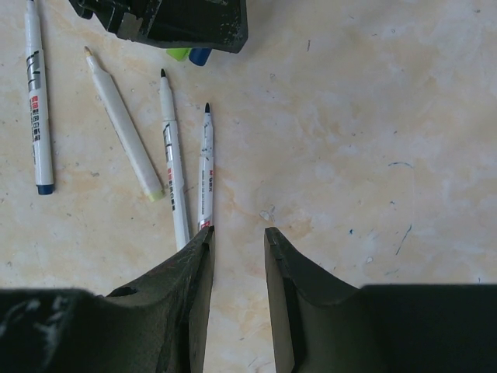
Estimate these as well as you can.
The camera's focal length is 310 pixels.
the pen near column 35, row 58 fingertip range: 7 inches.
fingertip-to-blue cap near column 43, row 189 lateral offset: Left 6 inches.
fingertips to the blue cap near column 43, row 189 along approach axis: 2 inches.
